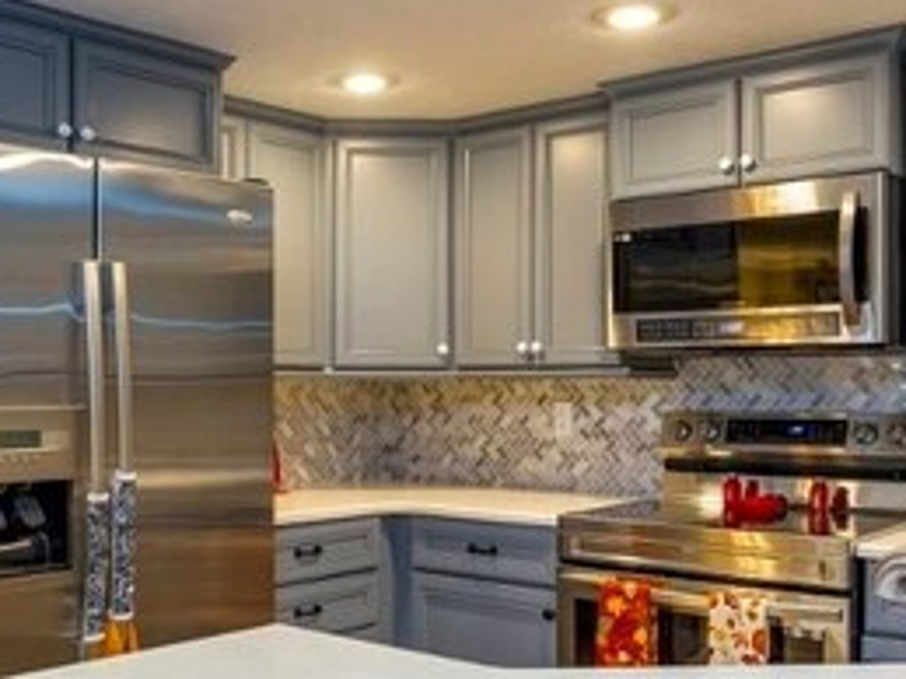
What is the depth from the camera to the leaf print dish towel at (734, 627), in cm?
314.7
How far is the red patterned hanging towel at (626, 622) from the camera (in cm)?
337.1
